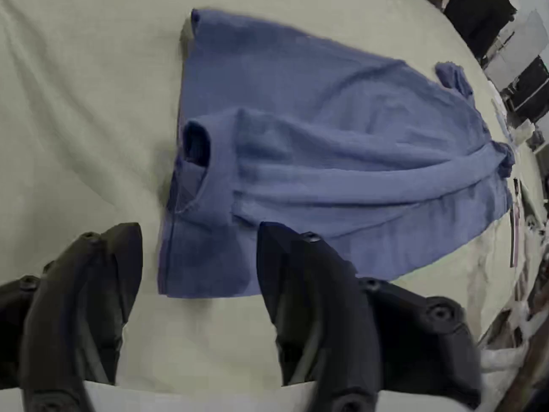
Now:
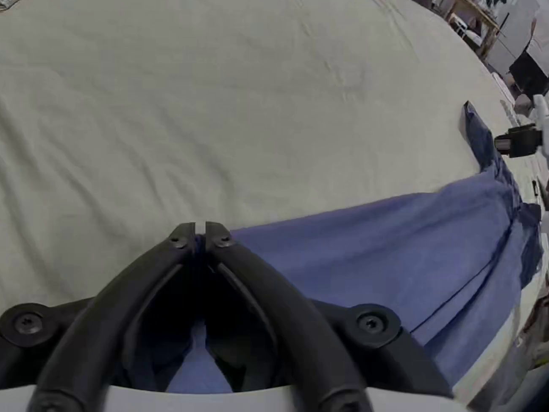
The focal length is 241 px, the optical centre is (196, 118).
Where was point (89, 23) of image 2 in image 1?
out of view
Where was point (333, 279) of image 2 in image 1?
[335, 180]
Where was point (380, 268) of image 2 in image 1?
[375, 183]
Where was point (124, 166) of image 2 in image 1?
[149, 64]
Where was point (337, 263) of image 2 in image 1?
[338, 166]
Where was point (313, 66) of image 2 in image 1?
[318, 17]
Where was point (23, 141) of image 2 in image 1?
[50, 42]
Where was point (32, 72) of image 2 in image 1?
out of view
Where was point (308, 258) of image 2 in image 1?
[313, 154]
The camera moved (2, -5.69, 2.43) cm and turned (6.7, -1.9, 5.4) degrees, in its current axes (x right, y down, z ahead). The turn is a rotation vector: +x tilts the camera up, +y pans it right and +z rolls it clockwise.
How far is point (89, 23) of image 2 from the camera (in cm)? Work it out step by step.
Match in image 1: out of view, so can't triangulate
Depth ≈ 30.6 cm
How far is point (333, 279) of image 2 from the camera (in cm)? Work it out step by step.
Match in image 1: (335, 180)
Lens distortion: too large to triangulate
Depth ≈ 12.5 cm
